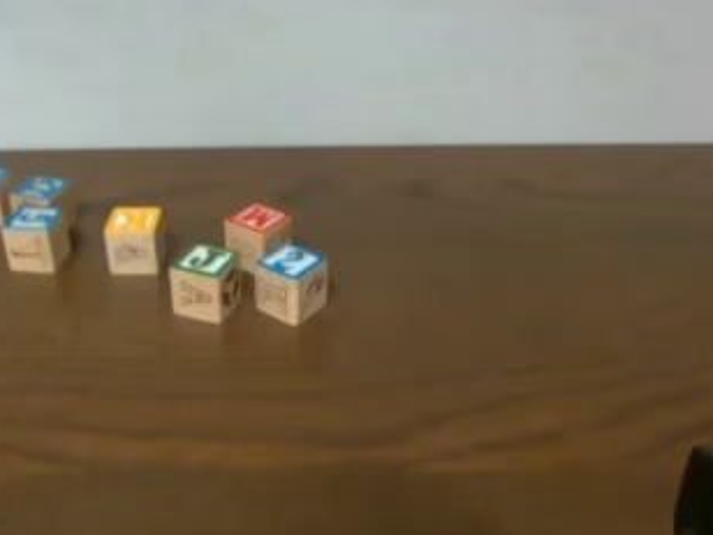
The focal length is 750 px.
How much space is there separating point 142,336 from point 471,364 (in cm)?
17.2

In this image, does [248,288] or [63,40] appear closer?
[248,288]

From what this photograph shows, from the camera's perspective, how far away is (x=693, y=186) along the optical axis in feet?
1.900

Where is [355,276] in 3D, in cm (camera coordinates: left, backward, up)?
(0.2, -45.3, -0.6)

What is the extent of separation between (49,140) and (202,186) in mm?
154

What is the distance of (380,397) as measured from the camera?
0.365 m

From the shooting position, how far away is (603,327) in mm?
420

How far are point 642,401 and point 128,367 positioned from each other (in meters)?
0.251

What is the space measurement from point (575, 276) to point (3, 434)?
0.328 meters

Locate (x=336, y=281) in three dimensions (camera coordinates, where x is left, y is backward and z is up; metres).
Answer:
(0.013, -0.450, -0.008)

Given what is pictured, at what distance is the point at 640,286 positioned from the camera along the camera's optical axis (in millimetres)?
459

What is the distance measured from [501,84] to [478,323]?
267 millimetres

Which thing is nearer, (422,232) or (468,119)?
(422,232)

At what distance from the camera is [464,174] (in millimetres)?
583

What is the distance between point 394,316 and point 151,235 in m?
0.148

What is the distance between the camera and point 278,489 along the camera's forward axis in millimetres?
312

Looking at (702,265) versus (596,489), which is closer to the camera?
(596,489)

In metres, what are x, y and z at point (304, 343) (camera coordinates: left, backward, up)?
(0.028, -0.395, -0.040)

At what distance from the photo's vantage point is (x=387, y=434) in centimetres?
34.3

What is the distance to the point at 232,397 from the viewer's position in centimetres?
35.9

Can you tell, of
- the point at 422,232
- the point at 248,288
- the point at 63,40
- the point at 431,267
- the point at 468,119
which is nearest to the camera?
the point at 248,288

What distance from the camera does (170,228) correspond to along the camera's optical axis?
0.495 meters

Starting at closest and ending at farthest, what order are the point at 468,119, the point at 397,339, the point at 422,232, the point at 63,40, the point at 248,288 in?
the point at 397,339, the point at 248,288, the point at 422,232, the point at 63,40, the point at 468,119
